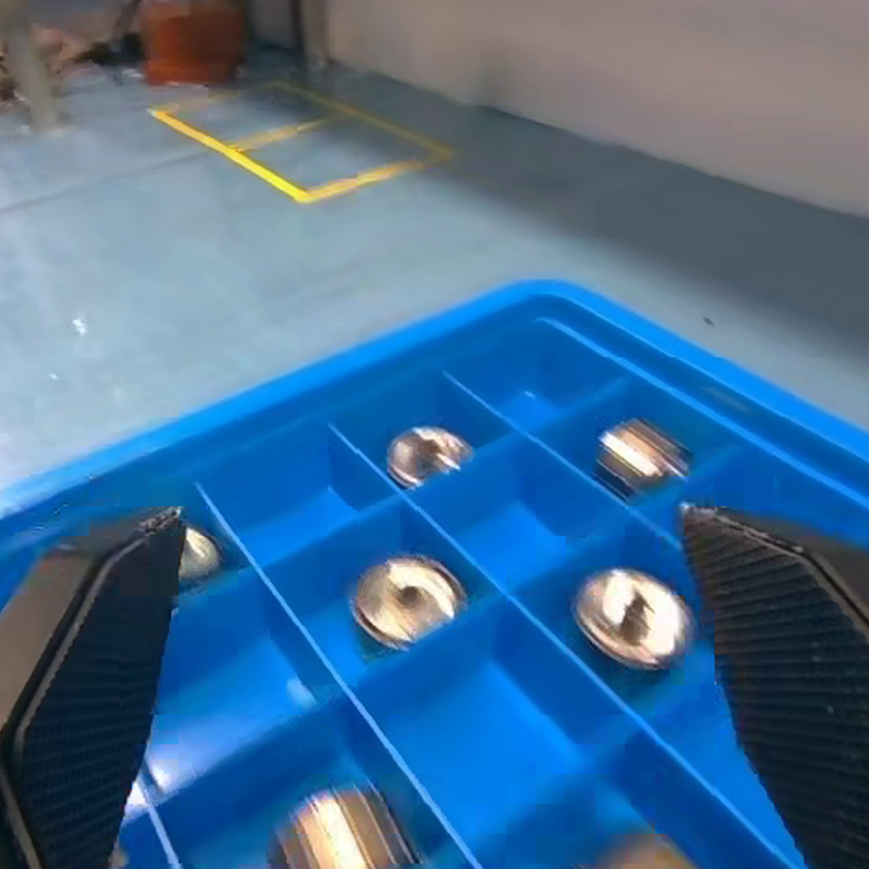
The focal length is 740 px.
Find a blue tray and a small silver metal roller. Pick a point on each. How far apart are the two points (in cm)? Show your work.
Blue tray: at (516, 752), depth ≈ 21.5 cm
Small silver metal roller: at (343, 845), depth ≈ 17.1 cm
Difference across the image ≈ 5.0 cm
Depth difference = 21.5 - 17.1 = 4.4 cm
Total distance = √(difference across the image² + depth difference²) = √(5.0² + 4.4²) = 6.7 cm
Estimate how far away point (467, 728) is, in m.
0.22
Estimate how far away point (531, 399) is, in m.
0.31
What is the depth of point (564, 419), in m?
0.27
